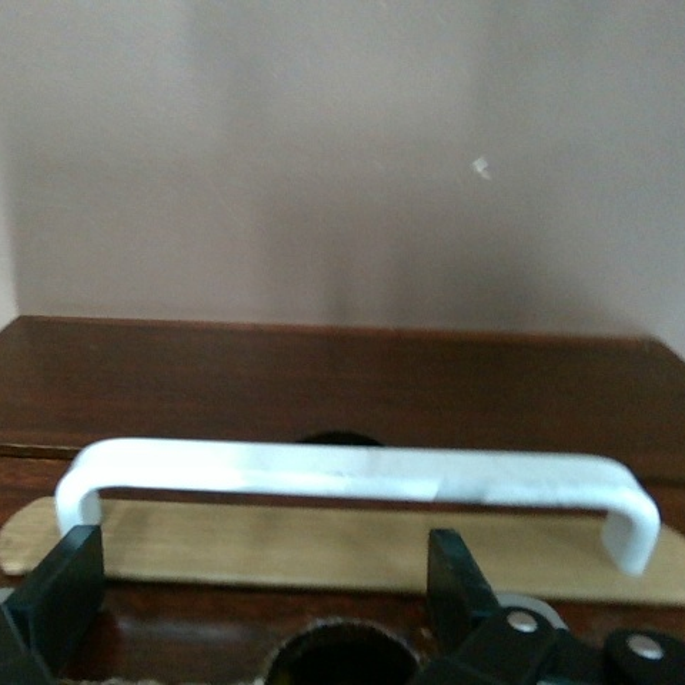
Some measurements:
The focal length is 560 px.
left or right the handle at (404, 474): Right
